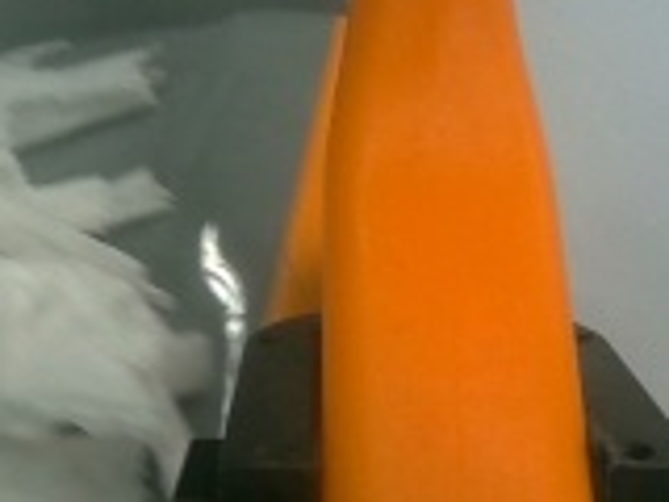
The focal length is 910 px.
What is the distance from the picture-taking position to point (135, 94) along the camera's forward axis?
0.574 ft

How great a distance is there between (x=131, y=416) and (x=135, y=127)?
6.0 centimetres

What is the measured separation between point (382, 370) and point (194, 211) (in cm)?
9.4

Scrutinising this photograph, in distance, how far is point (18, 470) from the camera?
0.130m

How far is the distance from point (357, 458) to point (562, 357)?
20mm

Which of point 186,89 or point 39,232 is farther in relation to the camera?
point 186,89

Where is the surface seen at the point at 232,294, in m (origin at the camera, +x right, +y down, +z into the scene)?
(-0.018, 0.008, 0.159)

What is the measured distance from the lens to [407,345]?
3.13 inches

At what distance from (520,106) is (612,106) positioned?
9.9 centimetres

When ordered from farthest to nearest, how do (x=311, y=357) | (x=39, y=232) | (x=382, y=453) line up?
1. (x=39, y=232)
2. (x=311, y=357)
3. (x=382, y=453)

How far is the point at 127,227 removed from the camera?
0.537 feet

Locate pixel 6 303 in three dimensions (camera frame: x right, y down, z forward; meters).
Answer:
(-0.051, 0.008, 0.142)

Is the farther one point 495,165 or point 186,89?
point 186,89

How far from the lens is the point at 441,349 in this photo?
0.260 feet

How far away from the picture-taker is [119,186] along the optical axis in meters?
0.167

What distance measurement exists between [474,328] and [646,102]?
0.119m

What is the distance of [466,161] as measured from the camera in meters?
0.087

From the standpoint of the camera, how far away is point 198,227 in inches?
6.50

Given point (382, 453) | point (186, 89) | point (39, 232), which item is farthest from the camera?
point (186, 89)

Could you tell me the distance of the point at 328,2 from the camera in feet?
0.581

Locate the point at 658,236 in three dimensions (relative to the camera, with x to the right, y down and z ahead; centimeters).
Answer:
(6.0, -0.2, 16.8)

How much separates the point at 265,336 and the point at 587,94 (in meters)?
0.105
